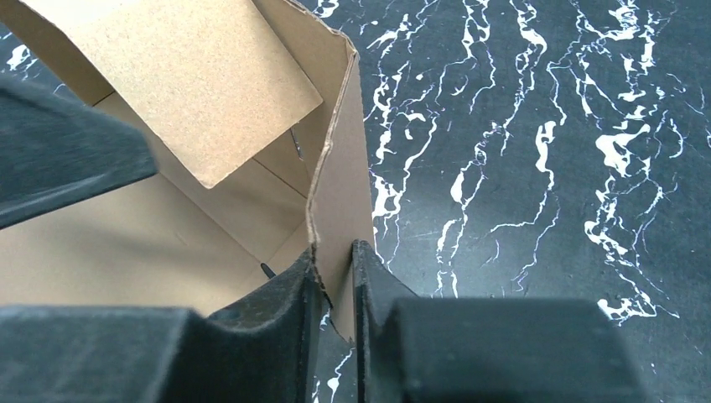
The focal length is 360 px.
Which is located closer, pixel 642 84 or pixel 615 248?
pixel 615 248

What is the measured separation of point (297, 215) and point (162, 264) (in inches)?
4.24

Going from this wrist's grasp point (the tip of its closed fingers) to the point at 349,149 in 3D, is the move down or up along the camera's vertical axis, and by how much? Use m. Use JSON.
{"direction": "up", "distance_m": 0.038}

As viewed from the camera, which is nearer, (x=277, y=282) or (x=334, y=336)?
(x=277, y=282)

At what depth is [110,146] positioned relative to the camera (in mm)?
88

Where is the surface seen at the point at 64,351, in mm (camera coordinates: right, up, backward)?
(-25, -12, -30)

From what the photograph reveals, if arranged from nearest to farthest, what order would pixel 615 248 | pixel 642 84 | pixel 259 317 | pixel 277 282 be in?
pixel 259 317
pixel 277 282
pixel 615 248
pixel 642 84

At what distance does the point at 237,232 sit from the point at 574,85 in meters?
0.316

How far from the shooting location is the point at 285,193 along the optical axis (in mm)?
293

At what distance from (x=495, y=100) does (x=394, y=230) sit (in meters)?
0.154

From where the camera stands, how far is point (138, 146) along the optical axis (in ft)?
0.302

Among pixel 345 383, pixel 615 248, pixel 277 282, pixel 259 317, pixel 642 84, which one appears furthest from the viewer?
pixel 642 84

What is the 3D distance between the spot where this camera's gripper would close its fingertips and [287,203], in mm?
149

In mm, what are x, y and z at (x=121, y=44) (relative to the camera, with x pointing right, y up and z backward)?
(-81, 55, -124)

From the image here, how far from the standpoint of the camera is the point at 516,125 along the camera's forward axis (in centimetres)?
30.7

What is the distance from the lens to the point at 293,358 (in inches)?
2.71

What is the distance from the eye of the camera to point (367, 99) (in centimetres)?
33.3

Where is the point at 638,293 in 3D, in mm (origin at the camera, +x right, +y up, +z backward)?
(187, -58, -238)

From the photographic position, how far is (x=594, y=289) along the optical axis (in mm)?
242

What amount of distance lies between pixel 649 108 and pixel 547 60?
3.68 inches

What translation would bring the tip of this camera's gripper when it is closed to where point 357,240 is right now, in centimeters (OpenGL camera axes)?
(0.8, 0.4, 0.8)

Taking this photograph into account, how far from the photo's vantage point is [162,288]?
264 mm

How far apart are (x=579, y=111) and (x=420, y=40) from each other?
0.161 meters

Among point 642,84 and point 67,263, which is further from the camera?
point 642,84

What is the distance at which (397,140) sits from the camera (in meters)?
0.310

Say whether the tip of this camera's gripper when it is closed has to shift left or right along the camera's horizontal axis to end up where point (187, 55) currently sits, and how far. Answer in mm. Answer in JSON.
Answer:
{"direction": "left", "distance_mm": 54}

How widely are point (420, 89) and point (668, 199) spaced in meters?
0.211
